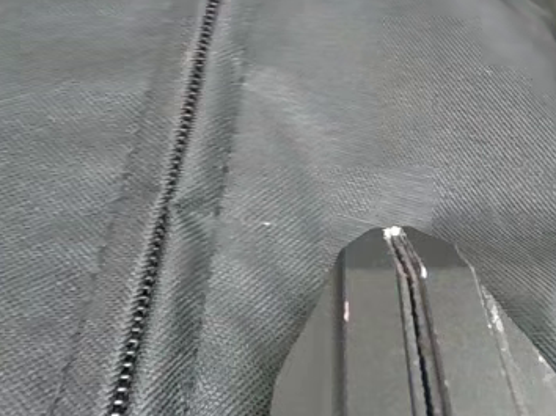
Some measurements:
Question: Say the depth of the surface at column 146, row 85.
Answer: Somewhere near 0.11 m.

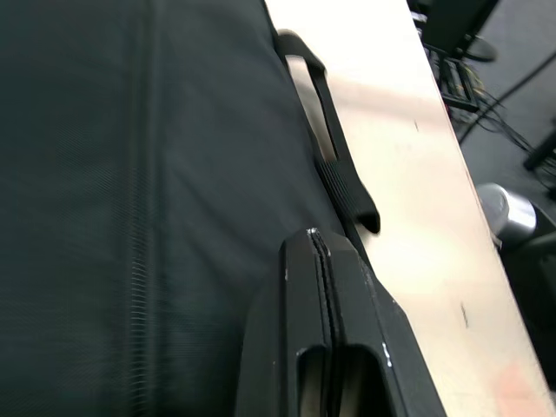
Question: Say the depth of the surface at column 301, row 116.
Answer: Somewhere near 0.17 m.

